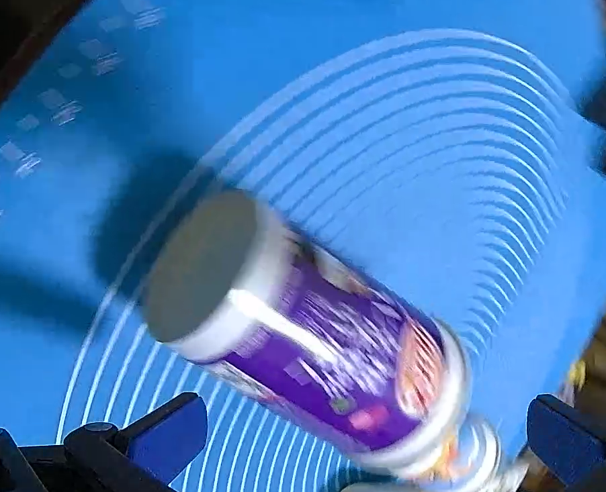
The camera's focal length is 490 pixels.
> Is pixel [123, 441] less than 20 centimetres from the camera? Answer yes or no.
yes
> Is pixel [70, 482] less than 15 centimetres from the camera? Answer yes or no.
yes
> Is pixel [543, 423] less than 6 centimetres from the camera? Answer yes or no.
no
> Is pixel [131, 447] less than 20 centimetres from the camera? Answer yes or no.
yes
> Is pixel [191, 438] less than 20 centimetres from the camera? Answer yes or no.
yes
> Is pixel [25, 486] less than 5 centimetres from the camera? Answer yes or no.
no
